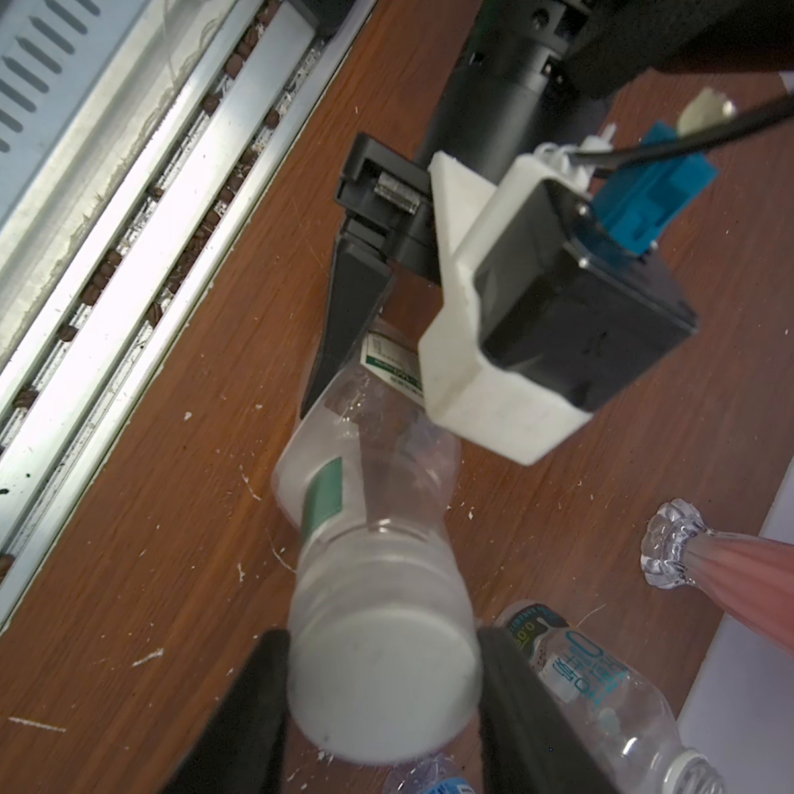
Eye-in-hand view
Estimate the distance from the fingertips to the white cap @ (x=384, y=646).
1.6 cm.
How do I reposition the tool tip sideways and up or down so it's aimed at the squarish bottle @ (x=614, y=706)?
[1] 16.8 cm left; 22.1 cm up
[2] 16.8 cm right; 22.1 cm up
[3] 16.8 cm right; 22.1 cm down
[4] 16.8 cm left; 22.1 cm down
3
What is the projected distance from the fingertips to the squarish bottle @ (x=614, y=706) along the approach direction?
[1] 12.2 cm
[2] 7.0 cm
1
